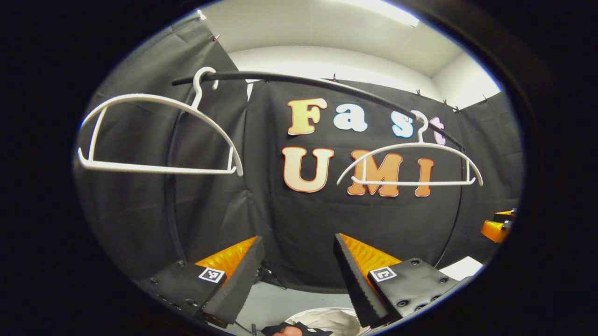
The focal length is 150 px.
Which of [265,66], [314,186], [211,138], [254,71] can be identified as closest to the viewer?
[254,71]

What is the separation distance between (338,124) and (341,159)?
27.0 centimetres

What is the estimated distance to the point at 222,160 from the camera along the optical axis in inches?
31.59

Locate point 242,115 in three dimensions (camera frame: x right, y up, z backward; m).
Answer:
(-0.423, 0.457, -1.002)

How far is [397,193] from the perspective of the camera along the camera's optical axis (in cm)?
77.8

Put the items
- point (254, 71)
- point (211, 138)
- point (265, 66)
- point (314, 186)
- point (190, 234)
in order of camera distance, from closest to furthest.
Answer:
point (254, 71), point (190, 234), point (211, 138), point (314, 186), point (265, 66)

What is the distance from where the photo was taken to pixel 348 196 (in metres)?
0.84

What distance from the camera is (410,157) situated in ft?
2.58

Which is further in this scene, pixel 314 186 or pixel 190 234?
pixel 314 186

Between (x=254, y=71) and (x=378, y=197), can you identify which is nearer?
(x=254, y=71)

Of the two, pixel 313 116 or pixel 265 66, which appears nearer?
pixel 313 116

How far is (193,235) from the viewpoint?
552mm

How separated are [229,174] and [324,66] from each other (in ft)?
5.28

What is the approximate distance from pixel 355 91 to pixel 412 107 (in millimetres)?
1148

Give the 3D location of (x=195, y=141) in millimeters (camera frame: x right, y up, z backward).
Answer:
(-493, 152, -585)

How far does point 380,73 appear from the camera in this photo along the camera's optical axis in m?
1.25

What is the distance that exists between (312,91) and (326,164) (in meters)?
0.67

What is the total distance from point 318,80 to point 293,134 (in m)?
0.76

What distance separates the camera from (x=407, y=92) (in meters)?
0.90

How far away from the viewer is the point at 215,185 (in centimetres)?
75.3

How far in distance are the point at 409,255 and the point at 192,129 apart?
1.61m

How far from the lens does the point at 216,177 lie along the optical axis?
0.77 m

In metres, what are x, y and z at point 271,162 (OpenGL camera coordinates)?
(-0.185, 0.057, -1.017)
